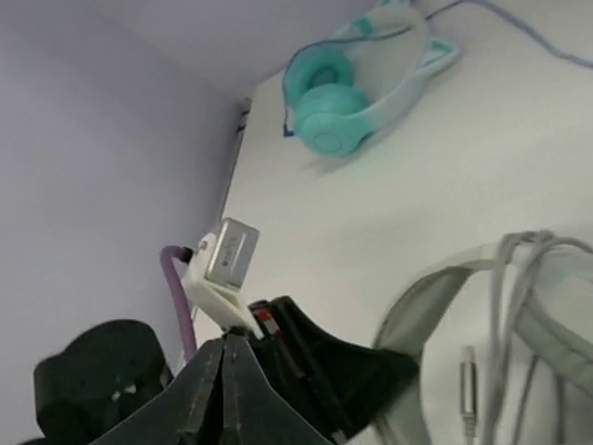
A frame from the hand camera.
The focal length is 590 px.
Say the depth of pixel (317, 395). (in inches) Approx. 13.8in
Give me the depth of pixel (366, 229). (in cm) Approx. 62.7cm
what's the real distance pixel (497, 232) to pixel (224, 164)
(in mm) Approx. 563mm
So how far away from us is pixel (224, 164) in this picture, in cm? Approx. 97.9cm
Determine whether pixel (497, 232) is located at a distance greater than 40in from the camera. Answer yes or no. No
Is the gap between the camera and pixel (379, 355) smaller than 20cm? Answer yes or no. No
